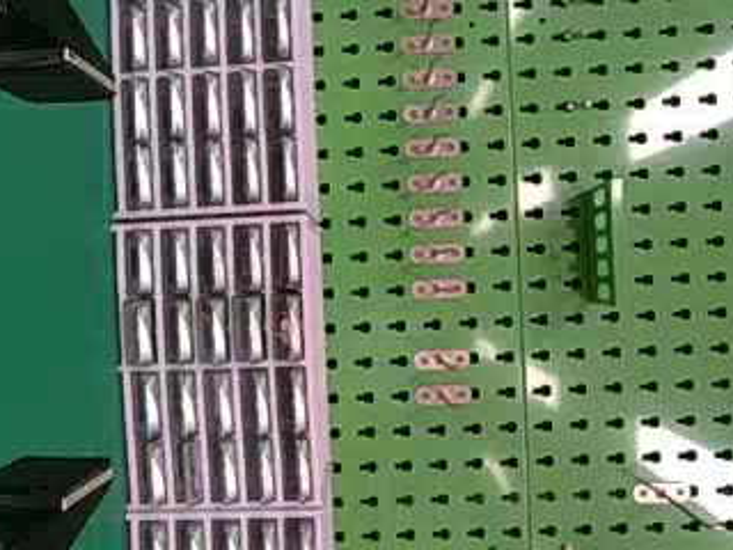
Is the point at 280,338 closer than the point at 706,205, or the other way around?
the point at 280,338

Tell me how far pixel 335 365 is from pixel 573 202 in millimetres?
409

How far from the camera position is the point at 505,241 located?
70.4 centimetres

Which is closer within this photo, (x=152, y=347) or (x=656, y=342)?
(x=152, y=347)

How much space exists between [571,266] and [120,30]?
649 mm

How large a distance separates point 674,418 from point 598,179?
0.351 meters

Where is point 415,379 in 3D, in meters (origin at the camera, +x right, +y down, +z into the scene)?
(0.069, 0.148, 0.703)

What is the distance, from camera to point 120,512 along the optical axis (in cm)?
54.0

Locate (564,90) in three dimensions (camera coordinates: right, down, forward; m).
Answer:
(0.279, -0.261, 0.706)

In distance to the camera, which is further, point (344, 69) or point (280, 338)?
point (344, 69)

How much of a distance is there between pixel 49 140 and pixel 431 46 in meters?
0.509

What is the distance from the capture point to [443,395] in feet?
2.299

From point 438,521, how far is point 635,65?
0.704 meters

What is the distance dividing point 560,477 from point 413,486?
206mm

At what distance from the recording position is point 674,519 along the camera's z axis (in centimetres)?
69.4

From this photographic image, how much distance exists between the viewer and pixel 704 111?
70.3 cm

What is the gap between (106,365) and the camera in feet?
1.747

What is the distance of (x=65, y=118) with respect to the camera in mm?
480

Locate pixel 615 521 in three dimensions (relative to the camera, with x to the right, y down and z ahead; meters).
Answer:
(0.348, 0.346, 0.694)

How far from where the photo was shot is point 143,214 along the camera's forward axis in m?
0.561

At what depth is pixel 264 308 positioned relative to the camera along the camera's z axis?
550 millimetres
